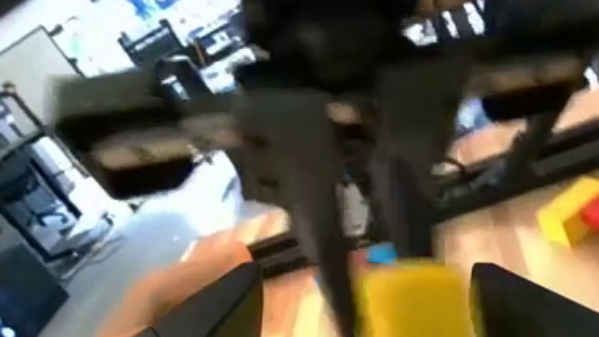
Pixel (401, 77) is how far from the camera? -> 155 millimeters
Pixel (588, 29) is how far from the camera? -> 161 millimeters
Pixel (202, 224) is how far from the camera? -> 3434 millimeters
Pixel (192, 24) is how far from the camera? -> 4373 millimeters
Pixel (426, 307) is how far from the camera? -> 87 millimeters
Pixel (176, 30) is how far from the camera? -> 4369 millimeters
